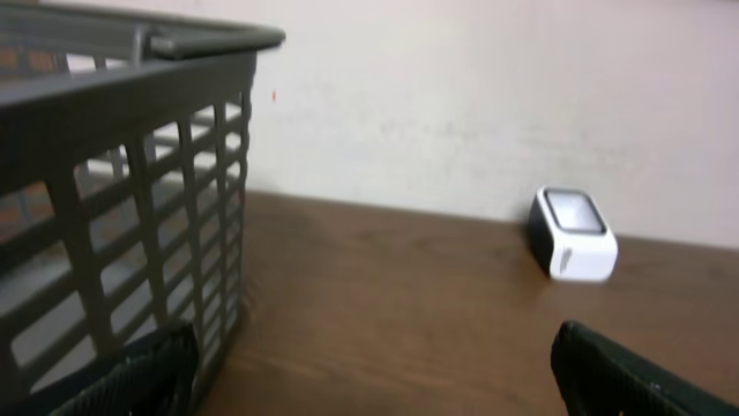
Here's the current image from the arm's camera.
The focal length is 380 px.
### What's the depth to the point at <356, 94>?
1. 57.6 cm
2. 28.7 cm
3. 14.3 cm
4. 115.6 cm
1

### Estimate how far the point at <549, 390> lies from the point at <162, 127> in the physical scene.
1. 23.7 cm
2. 38.1 cm
3. 14.7 cm
4. 61.2 cm
2

### I'm checking: the point at <162, 127> further than 30 cm from the camera?
1. Yes
2. No
2

### What's the depth of the point at <652, 266> in this frame?
1. 56.2 cm
2. 84.5 cm
3. 126.9 cm
1

